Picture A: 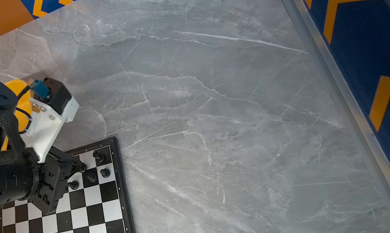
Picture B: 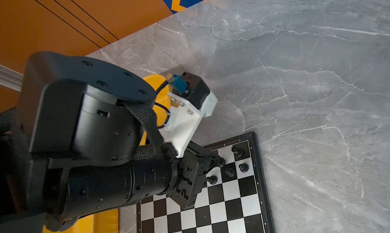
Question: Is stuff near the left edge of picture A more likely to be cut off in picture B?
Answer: No

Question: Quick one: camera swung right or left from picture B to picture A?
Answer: Right

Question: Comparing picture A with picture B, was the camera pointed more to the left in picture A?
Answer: No

